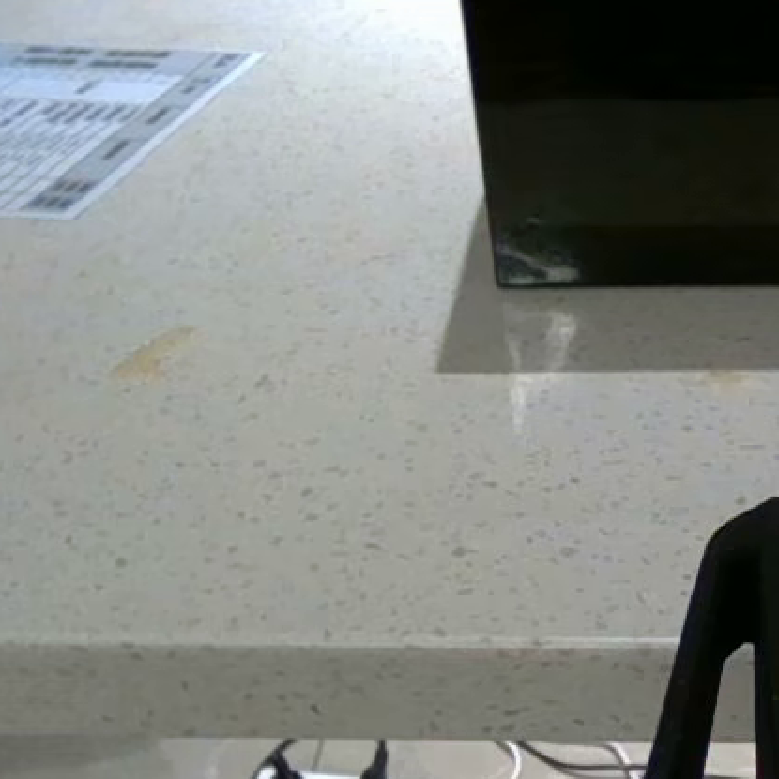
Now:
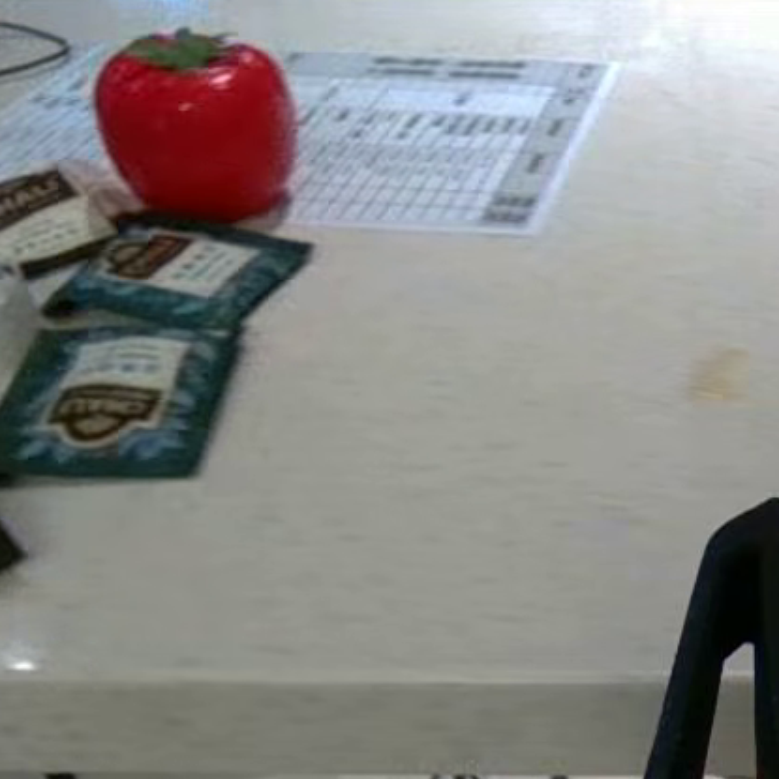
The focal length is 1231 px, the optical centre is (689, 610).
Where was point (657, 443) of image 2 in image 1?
[58, 418]
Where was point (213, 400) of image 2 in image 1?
out of view
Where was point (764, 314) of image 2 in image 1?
[240, 295]
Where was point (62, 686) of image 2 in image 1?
out of view
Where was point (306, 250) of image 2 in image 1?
out of view
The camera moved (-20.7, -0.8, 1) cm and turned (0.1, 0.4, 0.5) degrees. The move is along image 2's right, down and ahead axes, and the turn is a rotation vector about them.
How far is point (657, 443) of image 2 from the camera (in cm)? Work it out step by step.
Same point in image 1: (58, 418)
Lens distortion: small
With the camera's turn undone = (58, 418) rotated by (-0.1, -0.4, -0.5) degrees = (46, 425)
Parallax in x = 46 - 657 = -611 px
Pixels from centre = 46 - 689 = -643 px
Depth = (focal length × move right - pixels from centre × move ahead) / parallax = (1231 × (-20.7) - (-643) × 1) / (-611) = (-25481.7 - (-643)) / (-611) = -24838.7 / (-611) = 40.7 cm
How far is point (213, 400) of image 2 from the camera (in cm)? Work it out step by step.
Same point in image 1: out of view, so can't triangulate
Estimated depth ≈ 41.6 cm
